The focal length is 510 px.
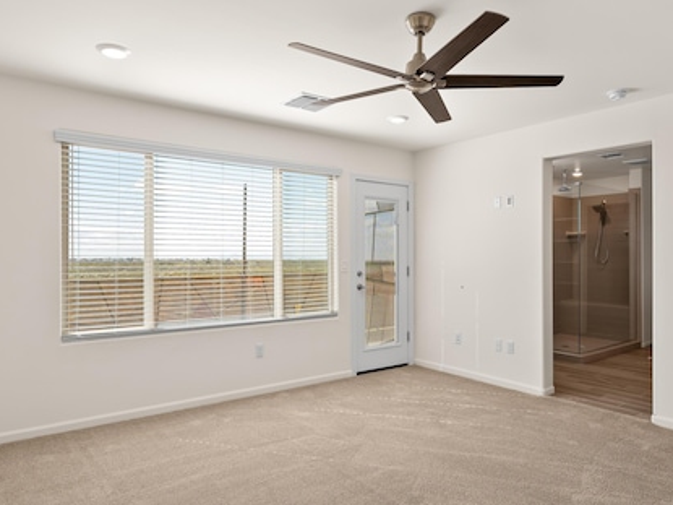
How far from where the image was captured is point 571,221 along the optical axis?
705cm

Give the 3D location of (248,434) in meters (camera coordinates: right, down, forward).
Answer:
(-0.62, 1.30, 3.65)

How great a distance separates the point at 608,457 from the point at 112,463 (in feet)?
10.2

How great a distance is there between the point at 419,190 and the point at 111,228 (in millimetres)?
3312

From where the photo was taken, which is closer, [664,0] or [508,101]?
[664,0]

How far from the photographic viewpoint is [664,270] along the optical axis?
3.79m

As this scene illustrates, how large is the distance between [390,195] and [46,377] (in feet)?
12.1

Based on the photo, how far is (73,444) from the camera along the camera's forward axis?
351 cm

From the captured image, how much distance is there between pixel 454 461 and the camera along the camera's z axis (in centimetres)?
311

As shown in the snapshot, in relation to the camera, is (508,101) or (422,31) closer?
(422,31)

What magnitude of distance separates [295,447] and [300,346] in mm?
1637

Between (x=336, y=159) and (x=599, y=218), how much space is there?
4.19 m

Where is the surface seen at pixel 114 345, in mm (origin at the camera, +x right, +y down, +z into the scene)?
(-1702, 715, 3981)

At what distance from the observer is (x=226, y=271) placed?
4.61m

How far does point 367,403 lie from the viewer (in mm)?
4359

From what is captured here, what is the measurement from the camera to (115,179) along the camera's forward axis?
160 inches

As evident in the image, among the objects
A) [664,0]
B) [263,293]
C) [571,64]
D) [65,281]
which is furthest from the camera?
[263,293]

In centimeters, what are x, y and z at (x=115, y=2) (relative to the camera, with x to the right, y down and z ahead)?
(-106, -121, 255)

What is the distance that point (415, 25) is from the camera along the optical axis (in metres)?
2.61

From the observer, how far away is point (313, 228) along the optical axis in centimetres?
518

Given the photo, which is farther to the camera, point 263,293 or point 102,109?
point 263,293

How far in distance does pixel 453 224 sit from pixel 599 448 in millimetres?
2735

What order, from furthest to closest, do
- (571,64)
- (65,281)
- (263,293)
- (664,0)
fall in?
(263,293), (65,281), (571,64), (664,0)
